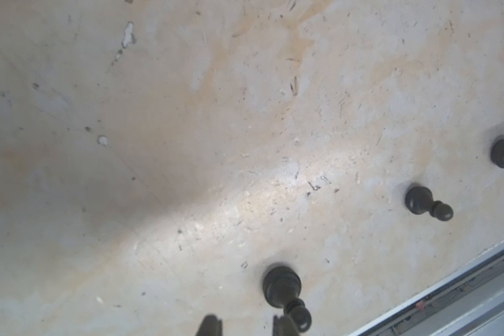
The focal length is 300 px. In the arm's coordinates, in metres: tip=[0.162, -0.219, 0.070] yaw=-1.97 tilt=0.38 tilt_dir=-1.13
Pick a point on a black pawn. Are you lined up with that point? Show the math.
Black pawn: pixel (420, 200)
Where the gripper would land: (205, 236)
Gap right in the image ≈ 0.119 m
Gap up in the image ≈ 0.009 m
Image right, in the arm's axes = (cos(yaw), sin(yaw)) = (cos(-1.97), sin(-1.97)) = (-0.389, -0.921)
Image up, in the arm's axes = (-sin(yaw), cos(yaw)) = (0.921, -0.389)
Move = gap right × image right + gap up × image up = 0.119 × (-0.389, -0.921) + 0.009 × (0.921, -0.389) = (-0.038, -0.113) m
New position = tip + move = (0.162, -0.219) + (-0.038, -0.113) = (0.124, -0.332) m
Length of the move = √((-0.038)² + (-0.113)²) = 0.119 m
Lined up (within 0.02 m)? 0.119 ≥ 0.02, so no
